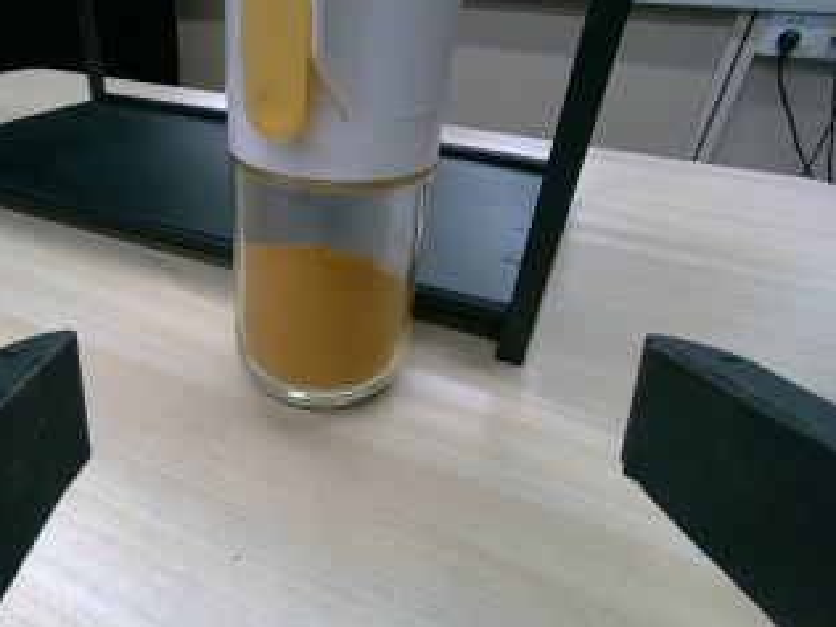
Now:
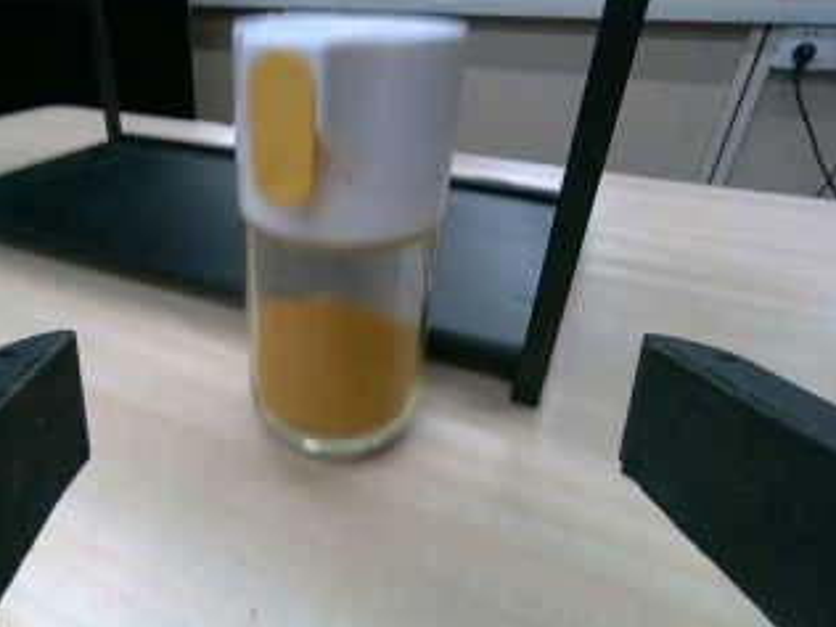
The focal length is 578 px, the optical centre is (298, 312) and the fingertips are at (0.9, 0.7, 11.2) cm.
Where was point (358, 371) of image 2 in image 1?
[346, 320]
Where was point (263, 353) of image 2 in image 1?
[249, 297]
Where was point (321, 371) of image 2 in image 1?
[309, 319]
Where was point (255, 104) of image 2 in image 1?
[247, 27]
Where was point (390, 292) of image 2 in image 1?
[380, 236]
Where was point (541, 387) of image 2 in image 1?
[526, 346]
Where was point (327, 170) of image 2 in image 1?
[321, 102]
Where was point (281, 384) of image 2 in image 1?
[267, 333]
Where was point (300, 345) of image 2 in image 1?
[288, 291]
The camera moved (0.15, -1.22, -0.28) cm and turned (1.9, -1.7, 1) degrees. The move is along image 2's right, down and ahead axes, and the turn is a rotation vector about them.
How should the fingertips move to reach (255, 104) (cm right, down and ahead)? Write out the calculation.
In image 1: (247, 27)
Lens distortion: small
With the camera's turn undone = (247, 27) rotated by (-1.9, 1.7, -1) degrees = (260, 52)
Parallax in y = 52 - 104 = -52 px
Pixels from centre = 52 - 312 = -260 px
Depth = (focal length * move down - pixels from centre * move ahead) / parallax = (578 * (-1.22) - (-260) * (-0.28)) / (-52) = (-705.16 - 72.8) / (-52) = -777.96 / (-52) = 15.0 cm
Right of the camera = (x - centre x) * depth / focal length = (255 - 298) * 15.0 / 578 = -1.1 cm
Down from the camera = (y - centre y) * depth / focal length = (104 - 312) * 15.0 / 578 = -5.4 cm
Offset = (right, down, depth) - fingertips = (-1.1, -5.4, 15.0) - (0.9, 0.7, 11.2) = (-2.0, -6.1, 3.8) cm
Is that point where the fingertips would close? no
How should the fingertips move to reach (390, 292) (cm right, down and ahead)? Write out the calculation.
In image 1: (380, 236)
Lens distortion: small
With the camera's turn undone = (380, 236) rotated by (-1.9, 1.7, -1) degrees = (396, 254)
Parallax in y = 254 - 292 = -38 px
Pixels from centre = 254 - 312 = -58 px
Depth = (focal length * move down - pixels from centre * move ahead) / parallax = (578 * (-1.22) - (-58) * (-0.28)) / (-38) = (-705.16 - 16.24) / (-38) = -721.4 / (-38) = 19.0 cm
Right of the camera = (x - centre x) * depth / focal length = (390 - 298) * 19.0 / 578 = 3.0 cm
Down from the camera = (y - centre y) * depth / focal length = (292 - 312) * 19.0 / 578 = -0.7 cm
Offset = (right, down, depth) - fingertips = (3.0, -0.7, 19.0) - (0.9, 0.7, 11.2) = (2.1, -1.4, 7.8) cm
Is that point where the fingertips would close? no
